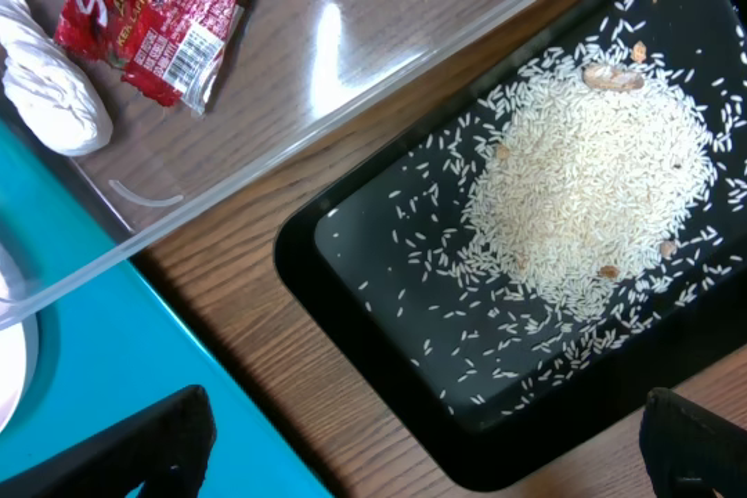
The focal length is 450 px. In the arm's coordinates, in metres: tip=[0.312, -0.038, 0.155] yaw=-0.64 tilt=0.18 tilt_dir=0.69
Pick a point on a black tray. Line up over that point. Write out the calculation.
Black tray: at (489, 450)
Going straight down, the gripper lands at: (413, 238)
Offset right in the image ≈ 0.045 m
Offset up in the image ≈ -0.130 m
Image right, in the arm's axes = (cos(yaw), sin(yaw)) = (cos(-0.64), sin(-0.64)) = (0.802, -0.597)
Image up, in the arm's axes = (-sin(yaw), cos(yaw)) = (0.597, 0.802)
Move = offset right × image right + offset up × image up = 0.045 × (0.802, -0.597) + (-0.130) × (0.597, 0.802) = (-0.042, -0.131) m
New position = tip + move = (0.312, -0.038) + (-0.042, -0.131) = (0.270, -0.169) m
Distance to move = √((-0.042)² + (-0.131)²) = 0.138 m
Lined up to begin with (within 0.02 m)? 0.138 ≥ 0.02, so no
